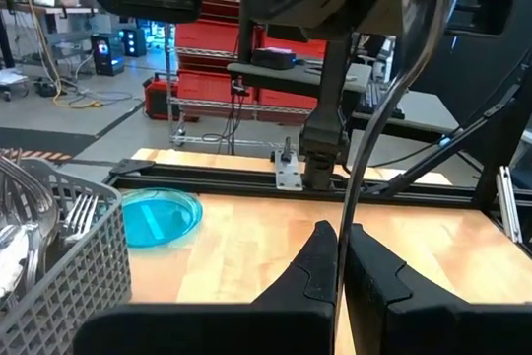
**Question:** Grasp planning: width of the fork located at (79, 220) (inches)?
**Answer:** 0.8in

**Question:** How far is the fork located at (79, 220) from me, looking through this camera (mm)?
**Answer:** 276mm

